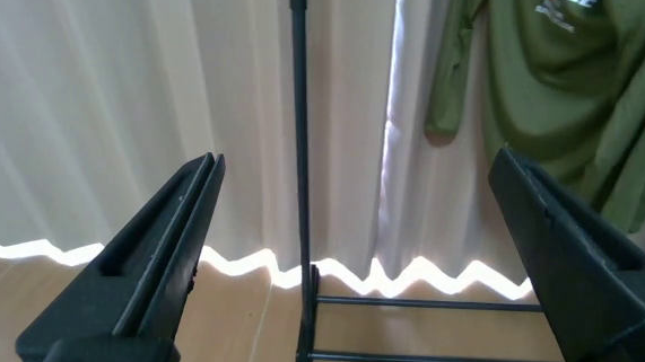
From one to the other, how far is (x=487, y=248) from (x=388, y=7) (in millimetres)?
676

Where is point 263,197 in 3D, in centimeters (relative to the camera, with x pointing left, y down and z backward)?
(15.3, 4.5, -96.5)

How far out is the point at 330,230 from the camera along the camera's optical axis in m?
1.00

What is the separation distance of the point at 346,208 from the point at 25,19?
2.680 ft

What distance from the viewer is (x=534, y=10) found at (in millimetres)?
568

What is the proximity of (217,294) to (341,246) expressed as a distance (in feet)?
1.27

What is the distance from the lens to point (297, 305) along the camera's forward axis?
103.5cm

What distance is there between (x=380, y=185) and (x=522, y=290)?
54.2 cm

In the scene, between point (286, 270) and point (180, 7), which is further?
point (286, 270)

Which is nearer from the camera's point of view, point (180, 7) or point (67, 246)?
point (180, 7)

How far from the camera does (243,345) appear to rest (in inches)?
37.17

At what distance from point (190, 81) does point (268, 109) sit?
0.18m

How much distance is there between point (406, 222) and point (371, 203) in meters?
0.11

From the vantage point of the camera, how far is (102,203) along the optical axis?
1.04m

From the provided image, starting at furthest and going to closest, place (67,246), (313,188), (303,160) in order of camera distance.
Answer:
(67,246) → (313,188) → (303,160)

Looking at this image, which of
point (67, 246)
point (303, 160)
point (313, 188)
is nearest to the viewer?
point (303, 160)

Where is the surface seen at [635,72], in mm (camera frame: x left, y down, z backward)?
(-388, -134, -444)

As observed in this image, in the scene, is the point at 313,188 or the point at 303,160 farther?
the point at 313,188

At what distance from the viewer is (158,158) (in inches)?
36.60

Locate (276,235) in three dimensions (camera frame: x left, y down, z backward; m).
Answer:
(0.129, 0.152, -1.035)

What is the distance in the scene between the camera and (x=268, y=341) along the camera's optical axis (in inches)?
37.45

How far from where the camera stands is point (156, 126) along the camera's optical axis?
2.883 ft

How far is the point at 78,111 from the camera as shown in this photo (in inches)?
34.63
